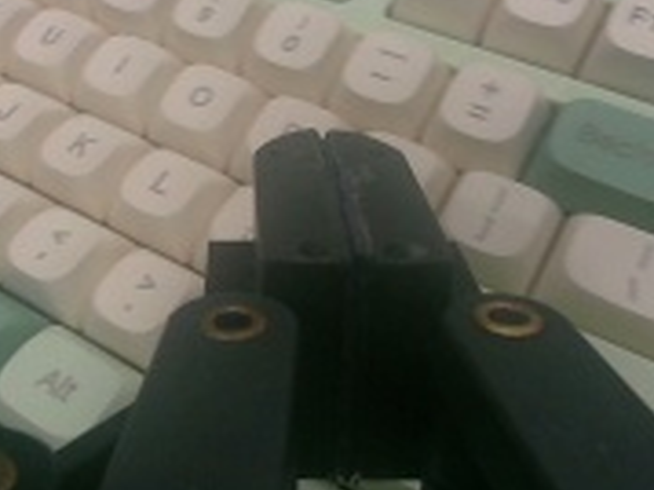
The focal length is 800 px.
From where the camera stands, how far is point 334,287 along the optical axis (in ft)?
0.253

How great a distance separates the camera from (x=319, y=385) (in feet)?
0.264

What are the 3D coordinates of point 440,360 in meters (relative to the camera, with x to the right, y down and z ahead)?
(0.010, 0.011, 0.075)

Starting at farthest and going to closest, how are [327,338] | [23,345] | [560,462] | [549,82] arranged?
[549,82], [23,345], [327,338], [560,462]

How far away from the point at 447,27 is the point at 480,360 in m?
0.098

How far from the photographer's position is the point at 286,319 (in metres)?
0.072

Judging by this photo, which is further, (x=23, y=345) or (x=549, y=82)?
(x=549, y=82)

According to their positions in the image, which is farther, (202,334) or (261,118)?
(261,118)

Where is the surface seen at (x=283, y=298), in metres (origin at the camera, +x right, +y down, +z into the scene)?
(-0.004, 0.005, 0.078)

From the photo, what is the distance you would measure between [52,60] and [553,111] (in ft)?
0.312

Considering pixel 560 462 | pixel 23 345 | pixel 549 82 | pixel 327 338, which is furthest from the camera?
pixel 549 82

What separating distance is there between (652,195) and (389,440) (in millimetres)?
66

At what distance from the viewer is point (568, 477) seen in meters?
0.056

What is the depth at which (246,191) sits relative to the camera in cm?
13.3

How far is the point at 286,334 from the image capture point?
0.070 meters

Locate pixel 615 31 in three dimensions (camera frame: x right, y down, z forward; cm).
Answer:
(4.9, -3.7, 13.8)

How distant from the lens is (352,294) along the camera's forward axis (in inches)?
3.03

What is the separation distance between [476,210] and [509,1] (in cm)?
4.3

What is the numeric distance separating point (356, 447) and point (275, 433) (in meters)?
0.025

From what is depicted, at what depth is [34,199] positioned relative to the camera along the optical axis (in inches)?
5.42

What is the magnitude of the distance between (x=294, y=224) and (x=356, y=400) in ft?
0.061

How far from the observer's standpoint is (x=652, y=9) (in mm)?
139
